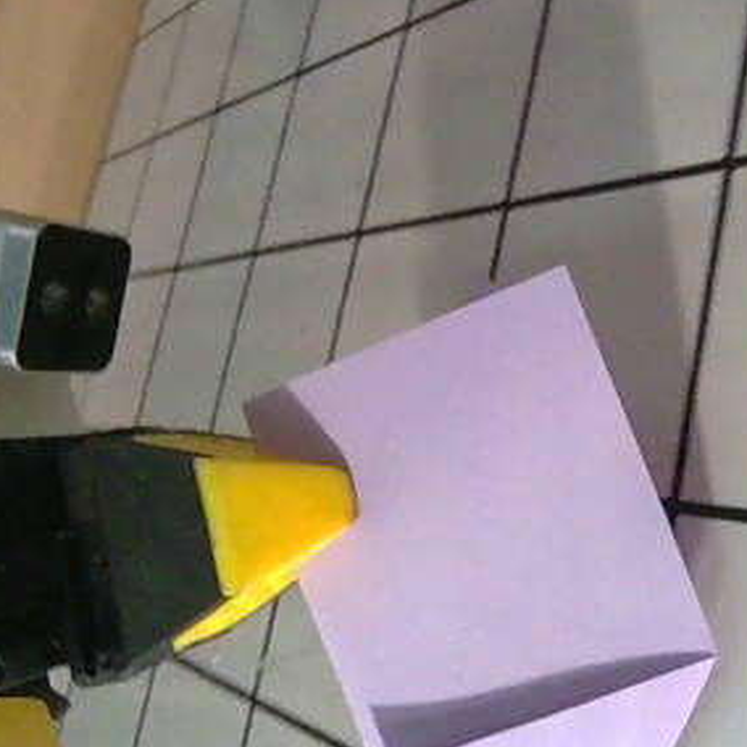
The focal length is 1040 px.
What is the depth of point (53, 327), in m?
0.285
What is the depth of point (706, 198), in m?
0.304
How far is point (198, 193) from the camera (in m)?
0.614
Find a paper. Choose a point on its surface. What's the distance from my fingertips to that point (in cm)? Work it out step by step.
Where the fingertips would meet: pixel (511, 744), depth: about 9.3 cm
Paper: pixel (522, 650), depth: about 25.7 cm
Forward = object depth - fingertip depth = 25.7 - 9.3 = 16.4 cm
Right of the fingertips: about 0.6 cm
Down from the fingertips: about 3.7 cm
Total distance = sqrt(forward^2 + right^2 + down^2) = sqrt(16.4^2 + 0.6^2 + 3.7^2) = 16.8 cm
